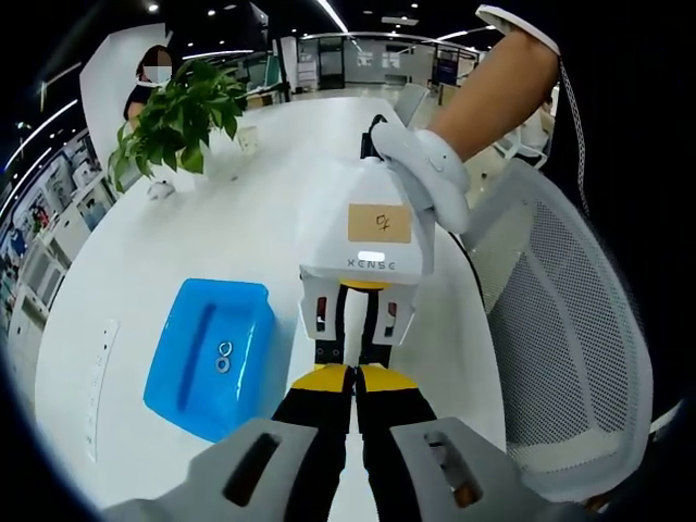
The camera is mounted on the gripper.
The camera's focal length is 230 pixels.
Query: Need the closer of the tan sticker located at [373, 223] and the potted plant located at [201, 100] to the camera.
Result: The tan sticker
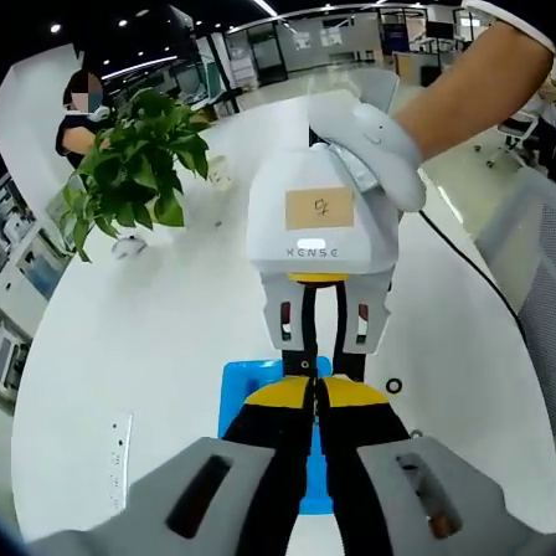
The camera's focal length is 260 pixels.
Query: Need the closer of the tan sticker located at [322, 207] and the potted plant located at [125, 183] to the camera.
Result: The tan sticker
